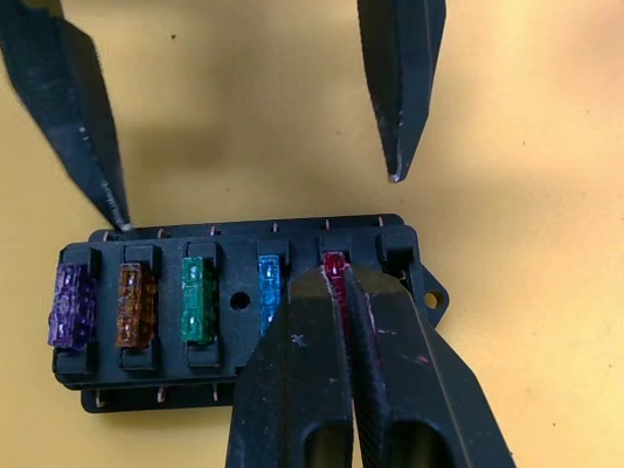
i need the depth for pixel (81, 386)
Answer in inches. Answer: Its depth is about 4.5 inches.
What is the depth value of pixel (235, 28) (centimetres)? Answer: It's roughly 16.8 centimetres from the lens.
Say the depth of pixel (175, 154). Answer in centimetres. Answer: I'd estimate 15.5 centimetres.
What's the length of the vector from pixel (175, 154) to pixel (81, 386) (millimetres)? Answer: Straight line: 79 millimetres.
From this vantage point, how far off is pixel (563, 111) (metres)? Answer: 0.161 metres.
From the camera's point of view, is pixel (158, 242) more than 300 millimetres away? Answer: No.
